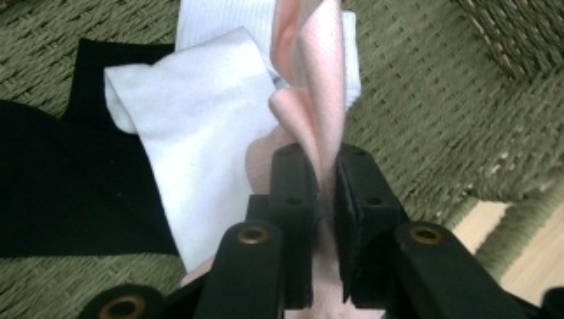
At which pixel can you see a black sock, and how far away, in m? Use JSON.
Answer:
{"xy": [16, 177], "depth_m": 0.191}

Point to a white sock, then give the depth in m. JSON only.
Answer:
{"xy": [200, 125], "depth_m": 0.207}

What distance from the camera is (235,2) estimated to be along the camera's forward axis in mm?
238

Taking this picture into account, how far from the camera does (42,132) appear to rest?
18.6cm

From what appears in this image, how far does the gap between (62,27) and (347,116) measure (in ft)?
0.611

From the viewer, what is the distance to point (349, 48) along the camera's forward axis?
0.261m

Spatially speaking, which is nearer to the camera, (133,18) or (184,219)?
(184,219)

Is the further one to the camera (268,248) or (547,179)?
(547,179)

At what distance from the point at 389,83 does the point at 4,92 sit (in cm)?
24.4

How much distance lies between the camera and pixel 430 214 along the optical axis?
23.0 centimetres

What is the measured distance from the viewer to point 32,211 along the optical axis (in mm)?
195

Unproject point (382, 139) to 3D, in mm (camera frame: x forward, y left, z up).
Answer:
(274, -73, 15)

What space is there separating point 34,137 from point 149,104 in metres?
0.058

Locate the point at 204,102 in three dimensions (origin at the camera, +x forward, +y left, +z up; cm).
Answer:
(20.9, 4.3, 3.2)

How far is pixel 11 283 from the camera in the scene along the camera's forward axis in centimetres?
19.8

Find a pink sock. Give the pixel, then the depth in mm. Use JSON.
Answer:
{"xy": [312, 72], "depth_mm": 93}

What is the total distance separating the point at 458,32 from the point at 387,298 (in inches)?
11.28

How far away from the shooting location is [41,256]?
20.3 cm

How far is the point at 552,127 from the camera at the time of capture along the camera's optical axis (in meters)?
0.212

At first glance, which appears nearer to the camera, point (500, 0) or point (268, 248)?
point (268, 248)
